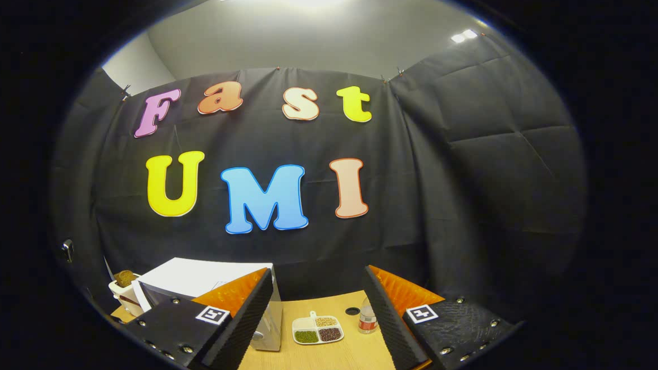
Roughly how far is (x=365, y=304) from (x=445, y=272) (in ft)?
1.47

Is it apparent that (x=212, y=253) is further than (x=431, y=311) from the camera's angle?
Yes

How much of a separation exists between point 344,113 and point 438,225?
0.72 m

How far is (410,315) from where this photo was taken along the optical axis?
5.9 cm

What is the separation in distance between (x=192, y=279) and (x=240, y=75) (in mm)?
1010

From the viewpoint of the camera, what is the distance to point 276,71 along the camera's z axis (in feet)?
2.41

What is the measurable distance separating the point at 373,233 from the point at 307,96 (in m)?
0.80

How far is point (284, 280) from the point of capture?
645 millimetres

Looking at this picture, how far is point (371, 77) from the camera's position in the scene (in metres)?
0.90

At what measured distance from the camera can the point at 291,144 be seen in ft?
2.37

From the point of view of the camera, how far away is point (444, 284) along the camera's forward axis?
535 mm

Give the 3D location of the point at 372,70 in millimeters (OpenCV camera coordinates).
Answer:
(311, -891, 966)

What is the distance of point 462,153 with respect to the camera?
548 mm

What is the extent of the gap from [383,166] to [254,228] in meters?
0.65

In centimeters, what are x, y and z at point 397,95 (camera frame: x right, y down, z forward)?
(39.8, -58.0, 85.3)

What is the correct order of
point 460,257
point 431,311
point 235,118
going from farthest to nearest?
point 235,118
point 460,257
point 431,311

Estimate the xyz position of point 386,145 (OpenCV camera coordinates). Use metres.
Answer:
(0.282, -0.223, 0.833)

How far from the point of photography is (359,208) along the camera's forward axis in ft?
2.56

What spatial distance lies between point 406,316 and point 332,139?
0.78 m

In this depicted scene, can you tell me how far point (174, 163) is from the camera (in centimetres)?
54.5

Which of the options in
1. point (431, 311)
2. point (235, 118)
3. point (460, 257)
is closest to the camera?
point (431, 311)

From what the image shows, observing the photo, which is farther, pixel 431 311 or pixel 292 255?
pixel 292 255

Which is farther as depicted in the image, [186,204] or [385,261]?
[385,261]
